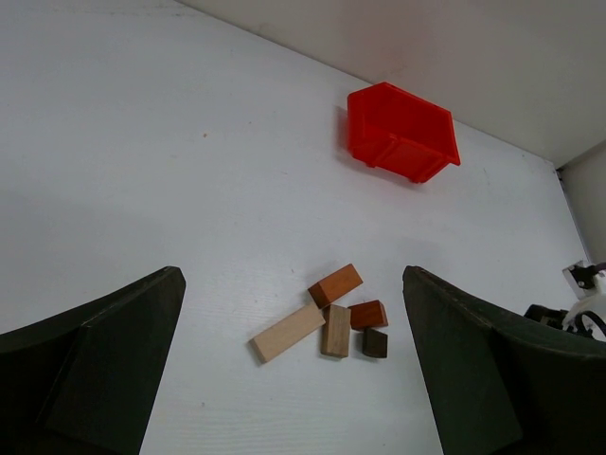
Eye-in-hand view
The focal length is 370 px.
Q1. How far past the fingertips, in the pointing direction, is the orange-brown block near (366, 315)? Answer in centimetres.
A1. Something like 13.2 cm.

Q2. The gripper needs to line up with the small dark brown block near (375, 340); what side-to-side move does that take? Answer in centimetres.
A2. For the small dark brown block near (375, 340): 9.2 cm to the right.

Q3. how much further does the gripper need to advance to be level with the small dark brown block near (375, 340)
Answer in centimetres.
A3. 10.2 cm more.

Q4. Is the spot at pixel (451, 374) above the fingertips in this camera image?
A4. No.

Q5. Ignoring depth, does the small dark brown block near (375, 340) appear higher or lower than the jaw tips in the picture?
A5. In the picture, the small dark brown block near (375, 340) appears lower than the jaw tips.

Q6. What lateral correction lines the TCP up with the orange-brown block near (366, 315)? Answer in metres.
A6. Maybe 0.084 m to the right.

